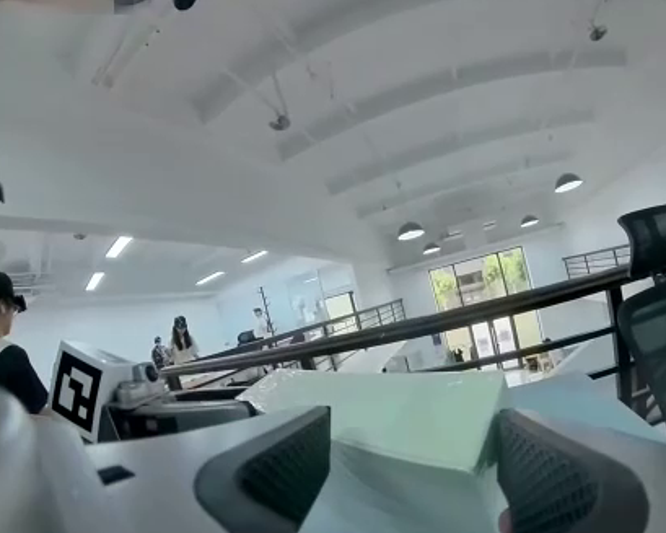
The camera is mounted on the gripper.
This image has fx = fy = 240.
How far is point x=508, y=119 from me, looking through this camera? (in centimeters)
329.6 centimeters
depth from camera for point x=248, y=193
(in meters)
3.496 meters
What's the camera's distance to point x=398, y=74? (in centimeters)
263.8 centimeters
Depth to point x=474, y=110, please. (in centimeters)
317.0 centimeters
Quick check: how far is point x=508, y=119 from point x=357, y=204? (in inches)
145.7 inches
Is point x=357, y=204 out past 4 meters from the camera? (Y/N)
Y
